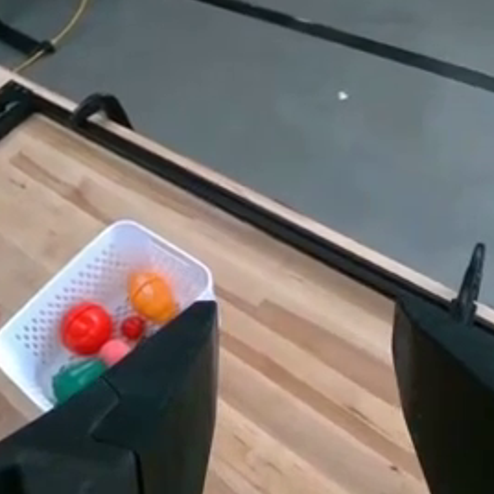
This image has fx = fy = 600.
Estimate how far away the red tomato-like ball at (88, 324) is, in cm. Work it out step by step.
True size ≈ 5.3 cm
Opposite edges: (68, 348), (103, 308)
Apparent size = sqrt((103 - 68)^2 + (348 - 308)^2) = 53 px
Depth = focal length * true size / apparent size = 600 * 5.3 / 53 = 60.0 cm
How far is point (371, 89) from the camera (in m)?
2.154
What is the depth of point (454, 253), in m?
1.682
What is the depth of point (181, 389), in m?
0.075
